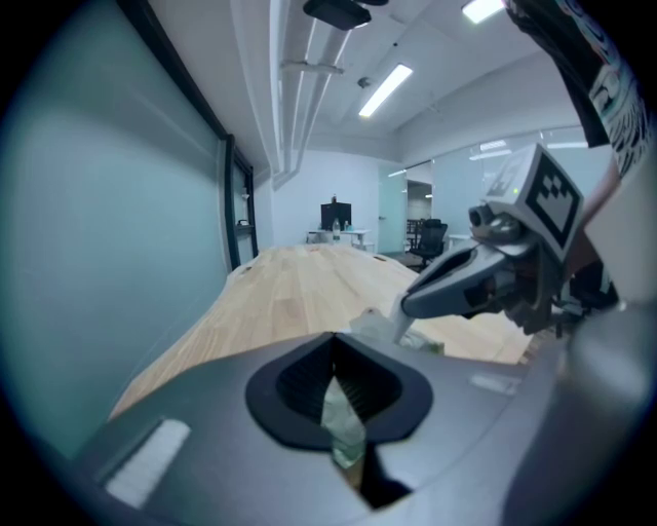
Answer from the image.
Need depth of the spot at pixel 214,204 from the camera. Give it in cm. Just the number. 102.9
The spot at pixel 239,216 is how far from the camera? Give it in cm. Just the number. 169.4
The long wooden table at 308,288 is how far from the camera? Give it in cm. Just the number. 47.8
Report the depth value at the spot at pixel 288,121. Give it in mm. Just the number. 1248
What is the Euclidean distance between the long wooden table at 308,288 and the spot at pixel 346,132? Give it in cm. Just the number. 402.4
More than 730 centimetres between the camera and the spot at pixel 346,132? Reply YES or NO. NO.
